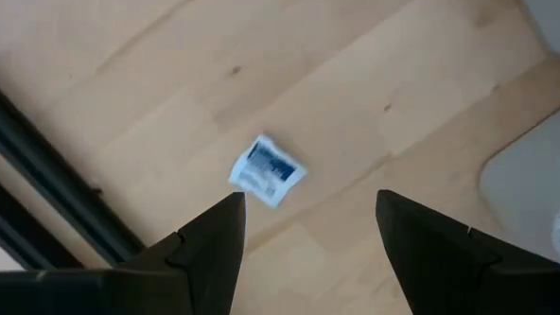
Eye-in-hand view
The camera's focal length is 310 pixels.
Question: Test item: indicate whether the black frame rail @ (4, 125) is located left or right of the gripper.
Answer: Left

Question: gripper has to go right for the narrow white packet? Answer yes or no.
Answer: No

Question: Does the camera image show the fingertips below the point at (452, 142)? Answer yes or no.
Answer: Yes

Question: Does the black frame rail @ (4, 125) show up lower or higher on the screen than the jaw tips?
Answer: Higher

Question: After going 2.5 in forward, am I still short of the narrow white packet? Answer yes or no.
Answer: Yes

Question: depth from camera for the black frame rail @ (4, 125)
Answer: Around 8.4 in

